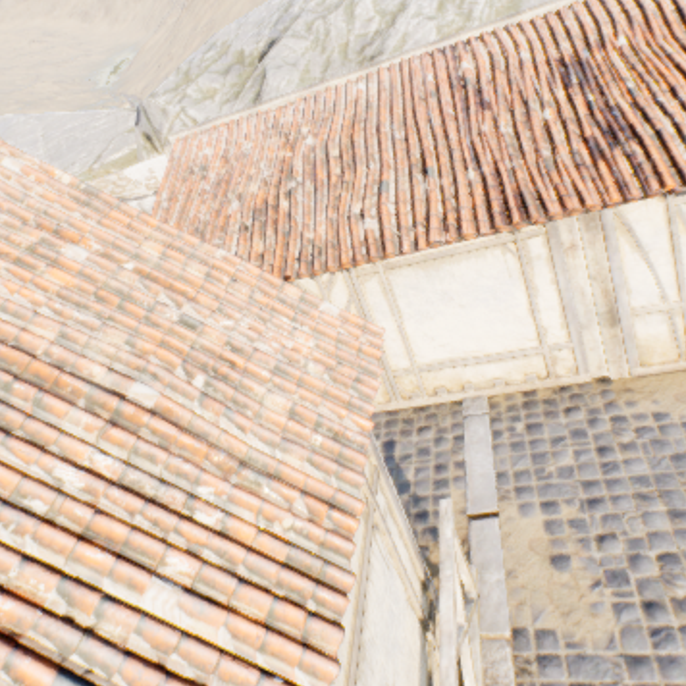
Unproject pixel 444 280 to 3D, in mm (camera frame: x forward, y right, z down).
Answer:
(8458, 1342, -898)

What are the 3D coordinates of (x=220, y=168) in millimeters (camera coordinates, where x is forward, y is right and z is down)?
(9635, -2009, -2872)

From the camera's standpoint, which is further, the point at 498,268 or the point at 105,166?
the point at 105,166

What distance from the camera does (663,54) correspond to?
24.6ft

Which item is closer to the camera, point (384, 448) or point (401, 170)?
point (401, 170)

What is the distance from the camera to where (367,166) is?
837 centimetres

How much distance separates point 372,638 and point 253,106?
8.67 meters

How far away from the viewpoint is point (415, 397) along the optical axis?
967cm

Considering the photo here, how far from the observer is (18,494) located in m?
3.39

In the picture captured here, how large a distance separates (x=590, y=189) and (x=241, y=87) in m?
15.0

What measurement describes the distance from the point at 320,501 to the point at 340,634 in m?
0.81

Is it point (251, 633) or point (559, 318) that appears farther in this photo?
point (559, 318)

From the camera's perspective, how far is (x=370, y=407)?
5204 millimetres

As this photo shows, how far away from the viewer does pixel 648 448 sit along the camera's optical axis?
7.92 metres

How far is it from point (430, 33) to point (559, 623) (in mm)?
15729

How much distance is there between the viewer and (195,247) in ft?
18.9

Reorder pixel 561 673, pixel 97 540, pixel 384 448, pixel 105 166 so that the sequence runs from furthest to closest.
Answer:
pixel 105 166
pixel 384 448
pixel 561 673
pixel 97 540

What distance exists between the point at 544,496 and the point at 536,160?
3947 mm

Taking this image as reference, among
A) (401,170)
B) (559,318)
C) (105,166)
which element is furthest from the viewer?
(105,166)

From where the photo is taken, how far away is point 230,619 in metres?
3.47

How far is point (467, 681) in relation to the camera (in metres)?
6.00

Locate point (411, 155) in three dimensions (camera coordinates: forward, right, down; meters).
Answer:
(8.13, 0.91, -2.56)

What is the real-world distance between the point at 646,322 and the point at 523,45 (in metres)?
4.21
